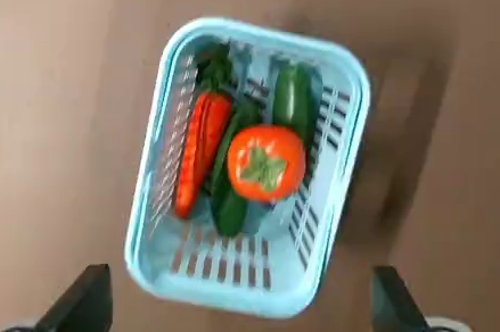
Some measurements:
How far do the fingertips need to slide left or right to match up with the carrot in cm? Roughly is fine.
7 cm left
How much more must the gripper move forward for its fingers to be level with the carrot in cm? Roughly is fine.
about 37 cm
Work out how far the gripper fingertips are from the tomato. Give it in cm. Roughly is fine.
about 33 cm
